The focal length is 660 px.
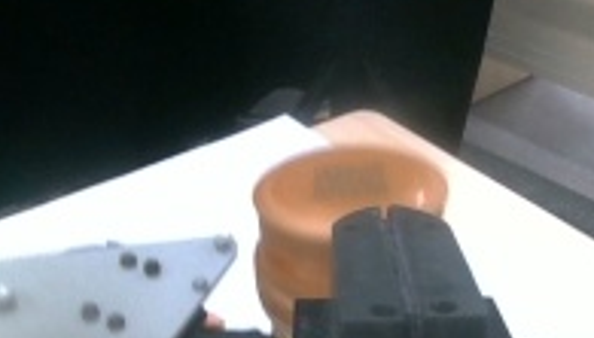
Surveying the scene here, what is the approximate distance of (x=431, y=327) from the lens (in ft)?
0.260

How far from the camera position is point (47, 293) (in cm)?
16.0

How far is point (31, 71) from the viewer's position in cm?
99.1

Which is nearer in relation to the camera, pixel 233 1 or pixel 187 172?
pixel 187 172

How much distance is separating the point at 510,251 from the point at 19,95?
30.33 inches

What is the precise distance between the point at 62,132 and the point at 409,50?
733 millimetres

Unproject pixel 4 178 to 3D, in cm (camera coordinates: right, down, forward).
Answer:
(-45.2, 1.6, 104.6)

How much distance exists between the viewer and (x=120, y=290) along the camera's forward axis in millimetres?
166

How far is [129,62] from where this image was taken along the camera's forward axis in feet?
3.514

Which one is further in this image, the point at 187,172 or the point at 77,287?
the point at 187,172

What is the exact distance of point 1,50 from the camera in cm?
94.9

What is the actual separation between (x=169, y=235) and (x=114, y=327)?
35.6 centimetres

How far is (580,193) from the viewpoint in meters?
1.710

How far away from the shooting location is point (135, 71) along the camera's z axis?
3.563 feet

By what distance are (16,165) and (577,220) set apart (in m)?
1.277

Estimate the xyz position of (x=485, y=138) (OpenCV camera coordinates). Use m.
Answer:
(0.547, -0.086, 1.907)

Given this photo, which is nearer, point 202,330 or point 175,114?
point 202,330
